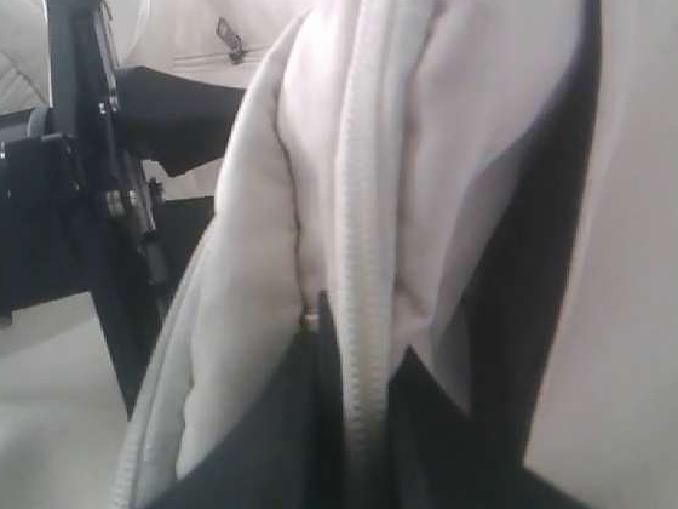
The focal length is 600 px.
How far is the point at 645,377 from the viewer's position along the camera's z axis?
0.22m

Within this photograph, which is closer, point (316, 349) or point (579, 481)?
point (316, 349)

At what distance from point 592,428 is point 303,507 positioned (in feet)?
0.60

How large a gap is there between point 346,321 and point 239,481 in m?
0.03

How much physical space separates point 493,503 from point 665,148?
207mm

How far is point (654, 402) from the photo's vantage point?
8.52 inches

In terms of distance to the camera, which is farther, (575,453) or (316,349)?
(575,453)

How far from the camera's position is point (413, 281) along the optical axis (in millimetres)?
108

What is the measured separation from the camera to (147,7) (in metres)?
0.34

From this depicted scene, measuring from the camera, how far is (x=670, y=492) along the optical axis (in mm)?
209

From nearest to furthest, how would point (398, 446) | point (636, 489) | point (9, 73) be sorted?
point (398, 446) < point (636, 489) < point (9, 73)

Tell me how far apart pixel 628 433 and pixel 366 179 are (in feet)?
0.56

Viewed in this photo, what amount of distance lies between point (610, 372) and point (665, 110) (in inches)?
4.04

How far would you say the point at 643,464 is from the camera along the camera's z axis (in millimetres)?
214

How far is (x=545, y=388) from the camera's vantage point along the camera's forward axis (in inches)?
9.10

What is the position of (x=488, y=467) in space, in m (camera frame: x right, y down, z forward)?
(0.018, 0.025, 0.073)

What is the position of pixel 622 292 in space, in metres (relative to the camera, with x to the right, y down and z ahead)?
(0.107, 0.014, 0.228)

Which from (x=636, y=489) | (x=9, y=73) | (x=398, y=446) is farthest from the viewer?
(x=9, y=73)

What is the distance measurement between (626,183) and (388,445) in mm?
186

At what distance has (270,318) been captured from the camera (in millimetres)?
125

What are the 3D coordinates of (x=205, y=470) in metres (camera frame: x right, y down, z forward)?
(-0.016, 0.026, 0.075)

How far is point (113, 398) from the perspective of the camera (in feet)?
1.08

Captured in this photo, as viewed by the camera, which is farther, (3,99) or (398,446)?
(3,99)
